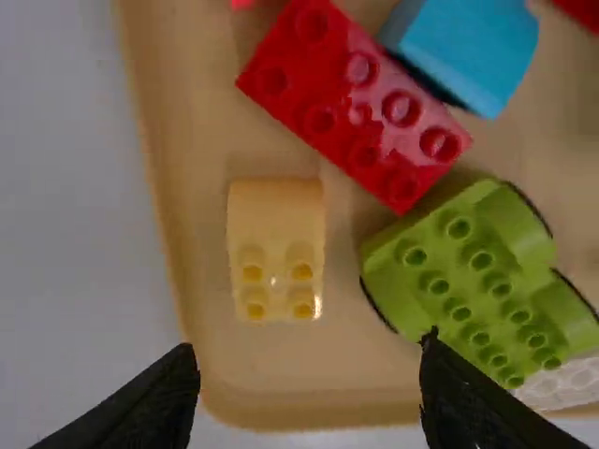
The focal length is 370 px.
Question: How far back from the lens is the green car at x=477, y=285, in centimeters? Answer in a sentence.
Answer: The depth of the green car at x=477, y=285 is 13.0 cm.

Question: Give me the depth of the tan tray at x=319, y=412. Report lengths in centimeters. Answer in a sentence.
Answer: The camera sees the tan tray at x=319, y=412 at a depth of 18.5 cm.

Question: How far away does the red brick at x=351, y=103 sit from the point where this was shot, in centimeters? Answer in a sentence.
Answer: The distance between the lens and the red brick at x=351, y=103 is 10.2 cm.

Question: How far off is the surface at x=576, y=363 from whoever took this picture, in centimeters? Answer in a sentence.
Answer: Relative to the camera, the surface at x=576, y=363 sits at a depth of 16.3 cm.

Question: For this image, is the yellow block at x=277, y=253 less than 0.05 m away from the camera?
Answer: nope

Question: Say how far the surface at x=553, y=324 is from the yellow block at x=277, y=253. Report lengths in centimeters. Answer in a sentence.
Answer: Measured in 3D, the distance from the surface at x=553, y=324 to the yellow block at x=277, y=253 is 10.7 cm.

